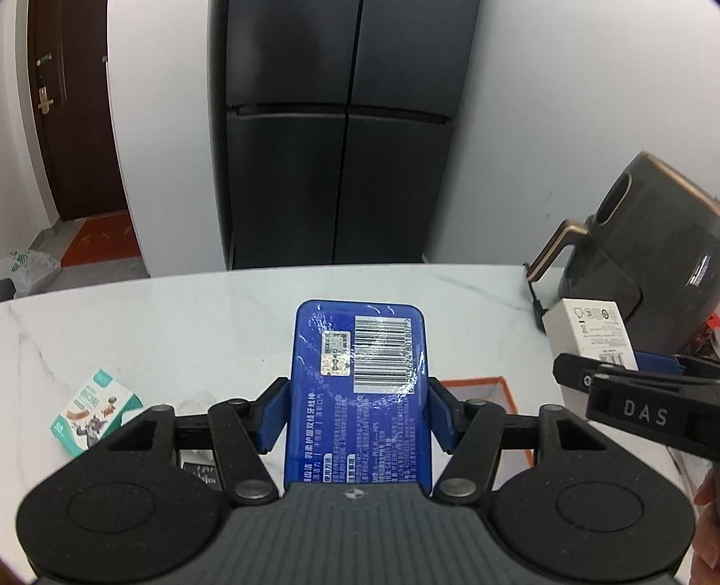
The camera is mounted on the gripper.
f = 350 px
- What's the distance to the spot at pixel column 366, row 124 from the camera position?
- 1094mm.
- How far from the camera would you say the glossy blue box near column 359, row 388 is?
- 129mm.
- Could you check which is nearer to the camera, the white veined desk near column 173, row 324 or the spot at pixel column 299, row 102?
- The white veined desk near column 173, row 324.
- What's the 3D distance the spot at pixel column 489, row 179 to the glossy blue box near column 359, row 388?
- 1158mm.
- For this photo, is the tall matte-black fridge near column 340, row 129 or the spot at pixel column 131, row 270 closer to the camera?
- The tall matte-black fridge near column 340, row 129.
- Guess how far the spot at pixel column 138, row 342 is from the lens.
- 371mm.
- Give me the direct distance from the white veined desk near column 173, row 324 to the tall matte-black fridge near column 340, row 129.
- 926mm.
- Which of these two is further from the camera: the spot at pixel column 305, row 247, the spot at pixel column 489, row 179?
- The spot at pixel column 305, row 247.
